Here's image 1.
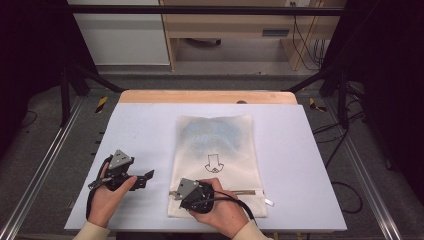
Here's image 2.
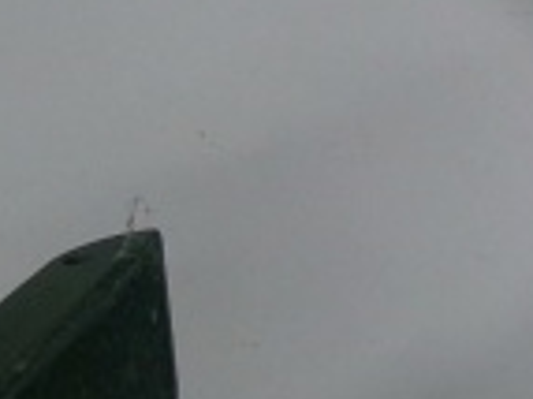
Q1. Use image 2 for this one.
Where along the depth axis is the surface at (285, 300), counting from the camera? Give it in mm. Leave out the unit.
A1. 163

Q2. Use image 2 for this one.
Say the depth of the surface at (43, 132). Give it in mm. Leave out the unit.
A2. 199

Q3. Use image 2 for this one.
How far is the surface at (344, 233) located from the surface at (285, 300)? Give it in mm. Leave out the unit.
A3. 19

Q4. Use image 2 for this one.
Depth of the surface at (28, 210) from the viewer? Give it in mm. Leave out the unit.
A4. 186

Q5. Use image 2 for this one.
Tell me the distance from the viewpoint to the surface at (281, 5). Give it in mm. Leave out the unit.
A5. 215

